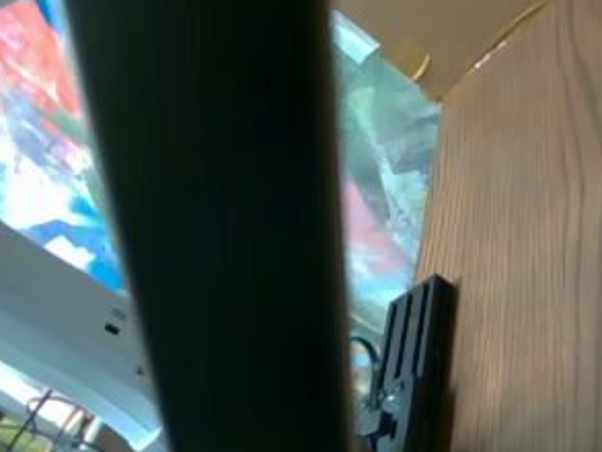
Estimate the real-world distance between the spot at pixel (500, 358) and the spot at pixel (72, 120). In mm, please. Roughly is fine. Spell it out.

Eight hundred thirty-one millimetres

closer one? the spot at pixel (33, 38) / the spot at pixel (434, 428)

The spot at pixel (434, 428)

What depth does the camera see the spot at pixel (62, 148) at, in mm? Roughly is fine. Spell it out.

One thousand one hundred eleven millimetres

